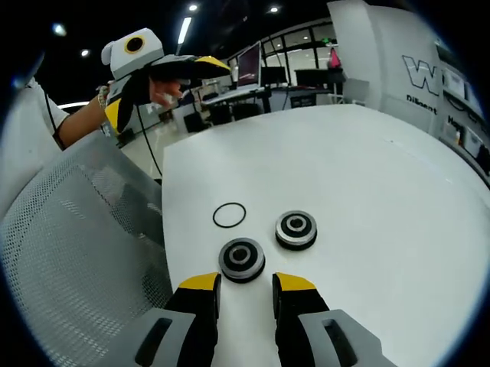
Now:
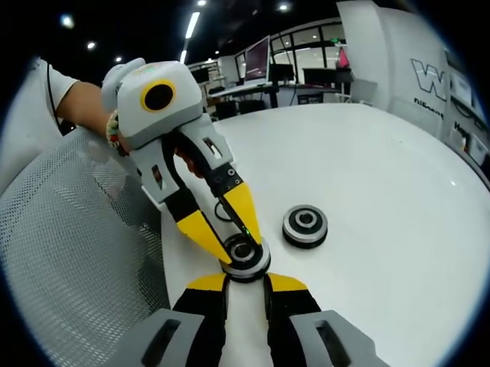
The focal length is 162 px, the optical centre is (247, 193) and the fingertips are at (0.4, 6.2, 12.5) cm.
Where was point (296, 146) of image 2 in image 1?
[289, 151]
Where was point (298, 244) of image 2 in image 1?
[290, 246]
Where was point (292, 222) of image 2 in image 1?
[284, 226]
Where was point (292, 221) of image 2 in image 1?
[283, 226]
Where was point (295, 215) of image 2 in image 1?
[287, 221]
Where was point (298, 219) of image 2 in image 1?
[289, 224]
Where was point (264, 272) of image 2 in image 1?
[260, 273]
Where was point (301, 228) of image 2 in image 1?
[292, 232]
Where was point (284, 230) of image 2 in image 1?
[276, 234]
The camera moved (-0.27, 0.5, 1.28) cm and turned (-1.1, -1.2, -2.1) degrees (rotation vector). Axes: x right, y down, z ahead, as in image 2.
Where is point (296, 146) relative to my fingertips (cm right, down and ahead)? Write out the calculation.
Same point in image 1: (289, 151)
Lens distortion: small
Without the rotation = (289, 151) rotated by (1.1, 1.2, 2.1) degrees = (294, 149)
Shift in y = 149 - 146 = 3 px, too small to triangulate
Depth ≈ 30.0 cm
Right of the camera ≈ 9.8 cm
Down from the camera ≈ -9.3 cm
Offset = (right, down, depth) - fingertips = (9.8, -9.3, 30.0) - (0.4, 6.2, 12.5) = (9.4, -15.5, 17.5) cm
Would the fingertips close on that exact spot? no
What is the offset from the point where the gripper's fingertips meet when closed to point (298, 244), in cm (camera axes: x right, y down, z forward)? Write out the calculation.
Same point in image 1: (290, 246)
Lens distortion: small
Without the rotation = (290, 246) rotated by (1.1, 1.2, 2.1) degrees = (291, 244)
Shift in x = 291 - 298 = -7 px, too small to triangulate
Depth ≈ 13.1 cm
Right of the camera ≈ 4.5 cm
Down from the camera ≈ 4.4 cm
Offset = (right, down, depth) - fingertips = (4.5, 4.4, 13.1) - (0.4, 6.2, 12.5) = (4.1, -1.8, 0.6) cm
Would the fingertips close on that exact spot? maybe
